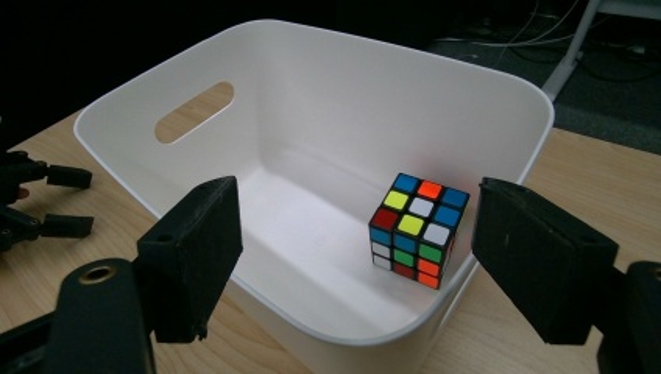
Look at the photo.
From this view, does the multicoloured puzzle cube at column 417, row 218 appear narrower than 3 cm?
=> no
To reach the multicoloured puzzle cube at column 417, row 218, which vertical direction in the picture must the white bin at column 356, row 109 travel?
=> down
